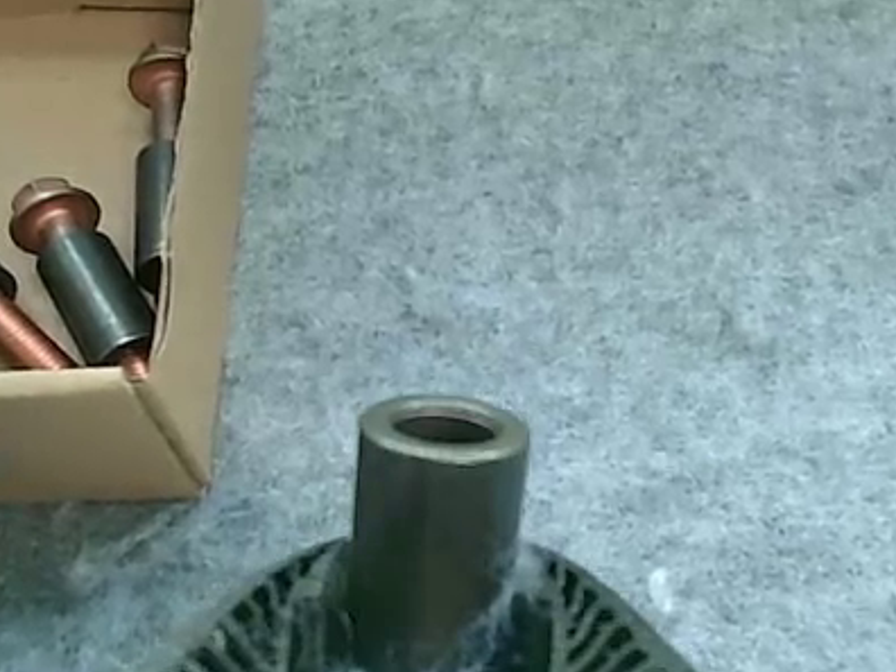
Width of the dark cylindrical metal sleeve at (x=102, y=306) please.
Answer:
0.016 m
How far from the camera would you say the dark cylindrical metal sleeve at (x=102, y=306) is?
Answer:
0.222 m
